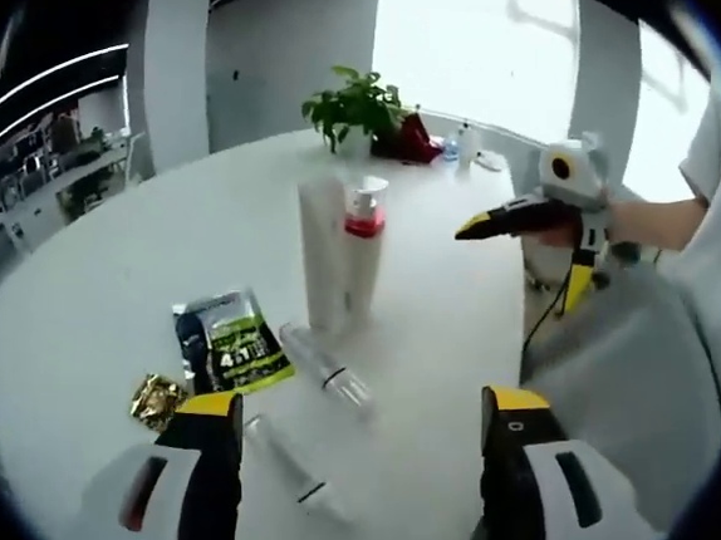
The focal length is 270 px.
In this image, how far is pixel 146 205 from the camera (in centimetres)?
56.4

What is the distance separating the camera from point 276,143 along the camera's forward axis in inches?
43.51

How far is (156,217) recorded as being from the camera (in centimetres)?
50.6

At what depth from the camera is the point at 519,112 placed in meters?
1.648

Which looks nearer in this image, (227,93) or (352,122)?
(352,122)

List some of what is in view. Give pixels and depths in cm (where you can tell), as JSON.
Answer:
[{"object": "white table", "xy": [98, 308]}, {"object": "potted plant", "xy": [356, 108], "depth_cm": 77.1}, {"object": "white tube", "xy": [297, 471], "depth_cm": 17.9}, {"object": "gold wrapper", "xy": [157, 399], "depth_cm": 19.9}, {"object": "tall white bottle", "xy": [320, 251], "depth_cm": 21.2}, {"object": "red collar", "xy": [364, 225], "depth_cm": 25.0}]

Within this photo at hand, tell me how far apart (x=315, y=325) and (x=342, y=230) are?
0.108 meters

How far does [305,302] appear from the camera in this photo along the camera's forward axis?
34.4cm

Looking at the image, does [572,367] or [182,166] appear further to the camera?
[182,166]

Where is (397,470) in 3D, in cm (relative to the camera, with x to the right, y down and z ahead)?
(3.4, 17.9, 18.7)

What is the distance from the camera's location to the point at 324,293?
0.243m

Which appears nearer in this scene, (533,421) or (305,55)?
(533,421)

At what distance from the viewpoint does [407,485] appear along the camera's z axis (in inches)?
6.89

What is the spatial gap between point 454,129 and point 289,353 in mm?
2309

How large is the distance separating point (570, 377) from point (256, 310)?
402mm

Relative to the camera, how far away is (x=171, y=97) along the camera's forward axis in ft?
5.469

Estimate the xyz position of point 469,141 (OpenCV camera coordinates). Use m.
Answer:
(0.586, -0.690, 1.228)

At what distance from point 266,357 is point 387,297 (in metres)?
0.180
